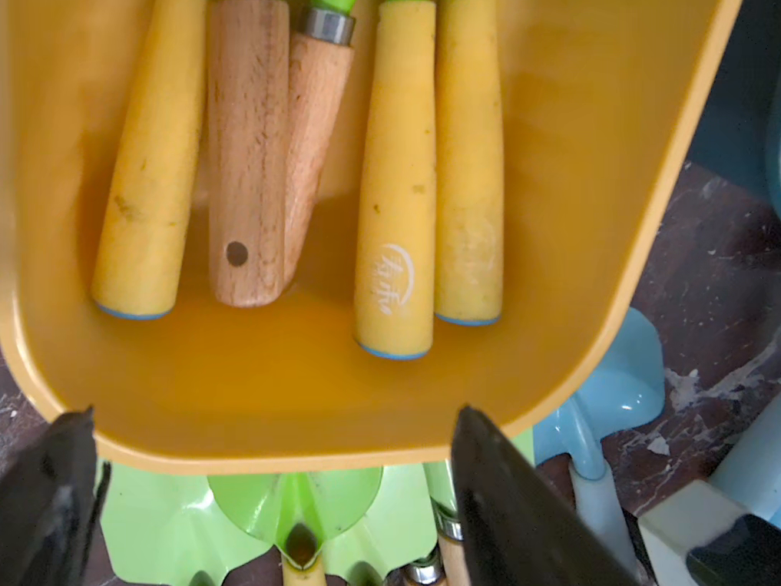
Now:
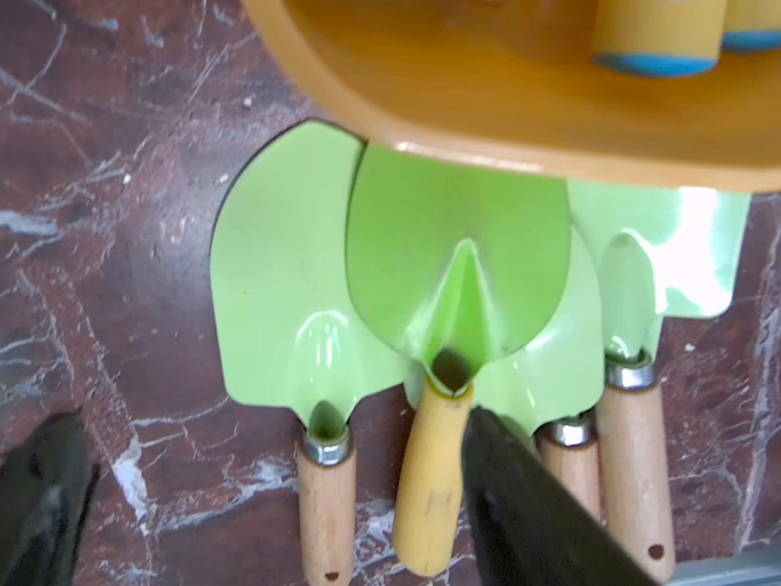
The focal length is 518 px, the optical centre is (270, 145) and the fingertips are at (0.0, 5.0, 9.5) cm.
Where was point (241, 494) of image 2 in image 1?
out of view
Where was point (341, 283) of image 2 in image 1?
[201, 482]
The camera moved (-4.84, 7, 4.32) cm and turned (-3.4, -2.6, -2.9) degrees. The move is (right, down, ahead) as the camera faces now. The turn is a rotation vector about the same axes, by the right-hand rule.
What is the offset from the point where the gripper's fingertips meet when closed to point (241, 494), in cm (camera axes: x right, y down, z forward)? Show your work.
Match in image 1: out of view, so can't triangulate
Estimated depth ~ 22.4 cm
Right of the camera ~ -1.3 cm
Down from the camera ~ 14.2 cm
From the fingertips = (right, down, depth) - fingertips = (-1.3, 14.2, 22.4) - (0.0, 5.0, 9.5) = (-1.3, 9.2, 12.9) cm
Between the fingers? no
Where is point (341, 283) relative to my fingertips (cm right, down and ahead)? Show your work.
Match in image 1: (201, 482)
Lens distortion: small, but non-square pixels can throw off triangulation
Estimated depth ~ 17.6 cm
Right of the camera ~ 2.4 cm
Down from the camera ~ 4.4 cm
From the fingertips = (right, down, depth) - fingertips = (2.4, 4.4, 17.6) - (0.0, 5.0, 9.5) = (2.4, -0.6, 8.1) cm
Between the fingers? no
